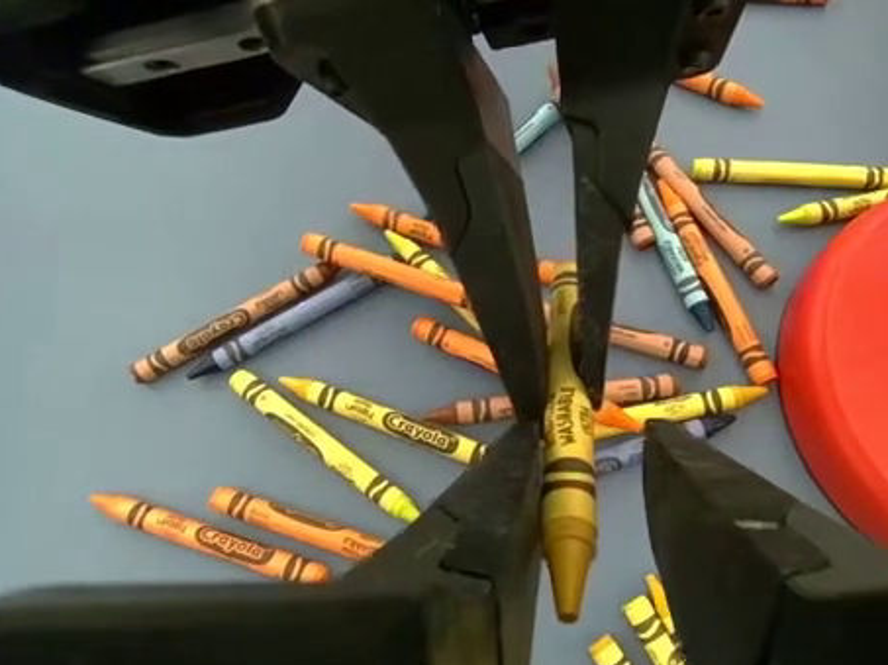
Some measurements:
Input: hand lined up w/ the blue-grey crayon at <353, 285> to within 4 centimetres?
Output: nope
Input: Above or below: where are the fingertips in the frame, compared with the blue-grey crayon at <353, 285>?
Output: below
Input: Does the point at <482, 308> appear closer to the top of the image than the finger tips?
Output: yep
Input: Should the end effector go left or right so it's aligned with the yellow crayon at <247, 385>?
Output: left
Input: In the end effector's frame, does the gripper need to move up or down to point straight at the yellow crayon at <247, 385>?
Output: down
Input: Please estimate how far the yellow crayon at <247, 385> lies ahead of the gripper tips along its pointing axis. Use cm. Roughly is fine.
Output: 12
